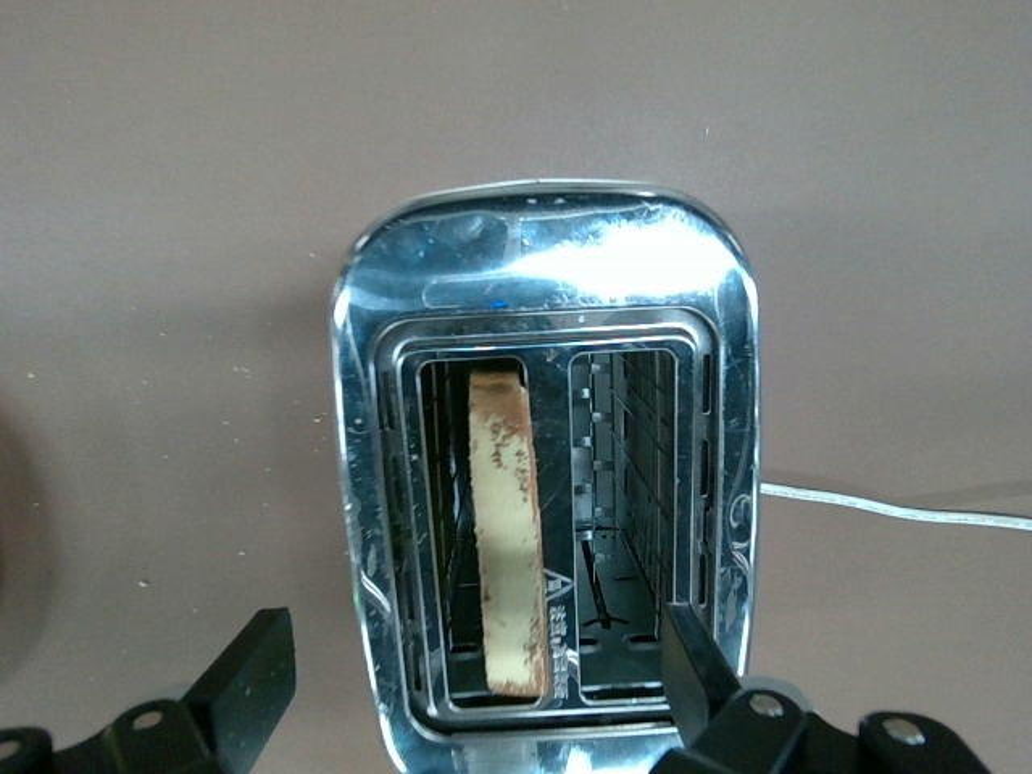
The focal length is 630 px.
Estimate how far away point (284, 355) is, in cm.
39.2
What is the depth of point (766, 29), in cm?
35.4
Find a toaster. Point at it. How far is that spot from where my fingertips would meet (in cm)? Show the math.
Where the fingertips would meet: pixel (478, 616), depth ≈ 16.4 cm
Toaster: pixel (586, 305), depth ≈ 20.6 cm
Ahead = object depth - fingertip depth = 20.6 - 16.4 = 4.2 cm
Right of the fingertips ≈ 3.3 cm
Down from the fingertips ≈ -8.7 cm
Distance = √(ahead² + right² + down²) = √(4.2² + 3.3² + (-8.7)²) = 10.2 cm
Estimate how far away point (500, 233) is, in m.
0.202
